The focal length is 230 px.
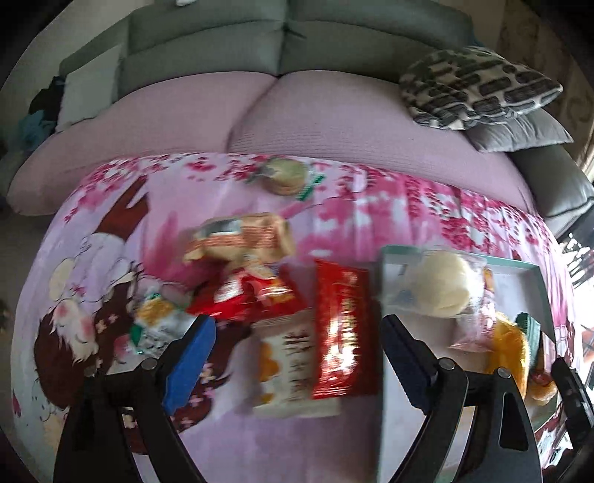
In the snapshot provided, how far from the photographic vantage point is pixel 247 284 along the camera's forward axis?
15.3 centimetres

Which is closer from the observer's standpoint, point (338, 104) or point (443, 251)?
point (443, 251)

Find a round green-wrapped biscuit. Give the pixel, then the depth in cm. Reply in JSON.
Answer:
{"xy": [286, 177], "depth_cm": 24.9}

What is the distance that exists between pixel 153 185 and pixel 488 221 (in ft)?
1.64

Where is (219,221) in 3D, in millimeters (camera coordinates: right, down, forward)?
(-67, -30, 190)

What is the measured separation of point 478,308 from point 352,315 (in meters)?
0.12

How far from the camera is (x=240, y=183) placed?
0.27 m

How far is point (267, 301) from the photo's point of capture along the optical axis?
0.501 feet

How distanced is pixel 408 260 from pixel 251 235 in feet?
0.45

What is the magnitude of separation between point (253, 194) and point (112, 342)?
231 mm

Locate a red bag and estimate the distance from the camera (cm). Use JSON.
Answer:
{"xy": [256, 294], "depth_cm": 15.2}

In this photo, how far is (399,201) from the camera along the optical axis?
0.26 metres

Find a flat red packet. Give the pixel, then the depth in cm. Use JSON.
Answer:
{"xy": [343, 327], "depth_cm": 16.7}

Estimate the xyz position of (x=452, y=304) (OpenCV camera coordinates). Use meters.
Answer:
(0.125, 0.039, 0.149)

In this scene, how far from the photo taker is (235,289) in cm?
15.2

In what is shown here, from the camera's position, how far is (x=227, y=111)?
0.43m

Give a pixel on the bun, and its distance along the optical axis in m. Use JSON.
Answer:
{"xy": [442, 282], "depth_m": 0.151}

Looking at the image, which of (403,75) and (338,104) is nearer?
(338,104)

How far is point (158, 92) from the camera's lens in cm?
50.7

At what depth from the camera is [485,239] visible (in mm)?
240

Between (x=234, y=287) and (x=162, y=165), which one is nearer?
(x=234, y=287)

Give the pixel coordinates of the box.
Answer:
(535, 268)

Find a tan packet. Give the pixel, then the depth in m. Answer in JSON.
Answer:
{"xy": [241, 234], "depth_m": 0.186}
